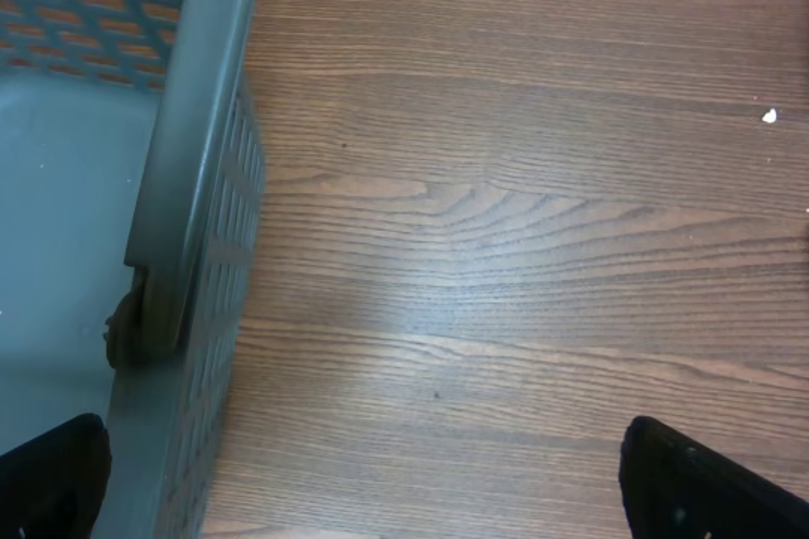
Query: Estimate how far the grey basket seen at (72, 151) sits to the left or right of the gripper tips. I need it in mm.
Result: left by 231
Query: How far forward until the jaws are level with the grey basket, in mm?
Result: 319
